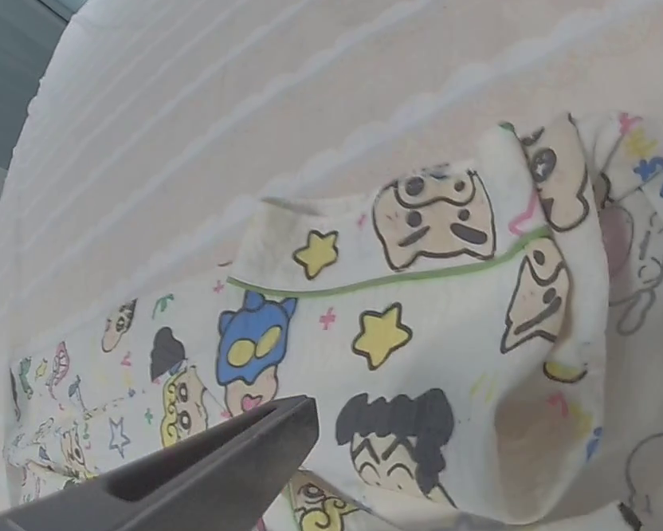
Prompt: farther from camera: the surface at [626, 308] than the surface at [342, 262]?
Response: Nope.

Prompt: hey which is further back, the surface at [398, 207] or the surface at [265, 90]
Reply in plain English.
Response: The surface at [265, 90] lies farther out.

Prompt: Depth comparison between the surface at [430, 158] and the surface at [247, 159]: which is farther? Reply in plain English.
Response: I'd go with the surface at [247, 159].

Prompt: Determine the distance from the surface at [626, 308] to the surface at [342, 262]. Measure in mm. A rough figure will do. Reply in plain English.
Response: About 110 millimetres, straight-line.

